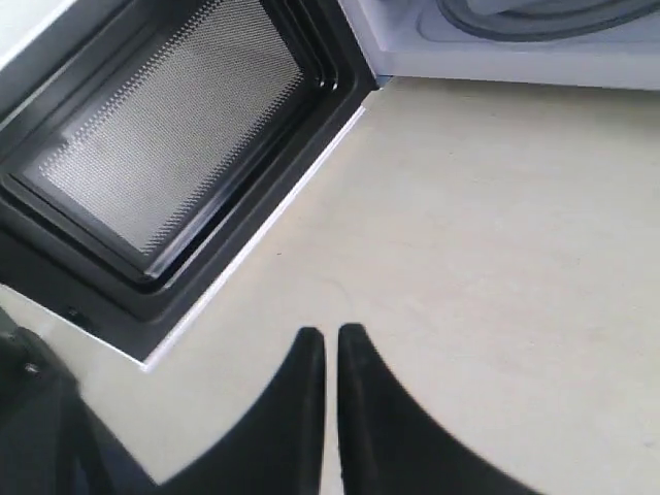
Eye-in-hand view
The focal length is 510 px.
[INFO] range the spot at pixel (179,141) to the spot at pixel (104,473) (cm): 27.3
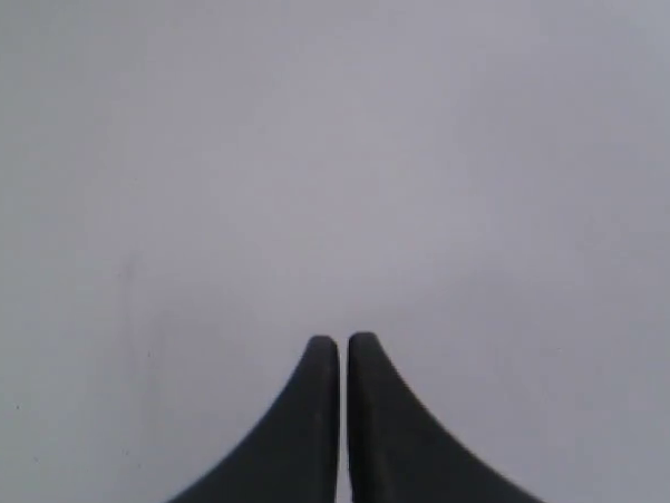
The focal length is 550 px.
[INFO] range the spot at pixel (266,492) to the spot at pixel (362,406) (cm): 2.7
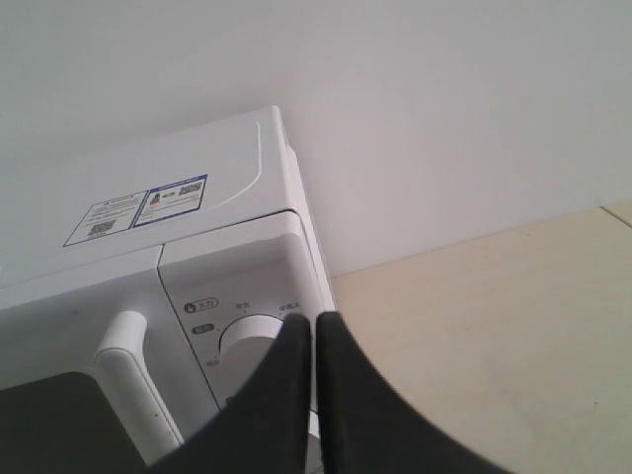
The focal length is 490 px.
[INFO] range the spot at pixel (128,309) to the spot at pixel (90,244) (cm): 6.9
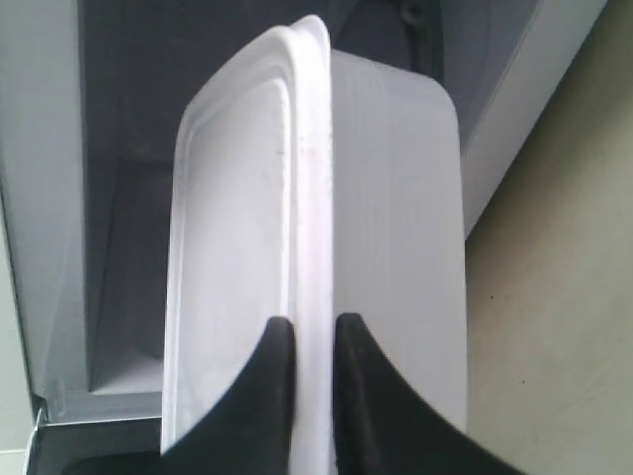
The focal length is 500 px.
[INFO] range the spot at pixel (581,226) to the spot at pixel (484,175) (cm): 5.3
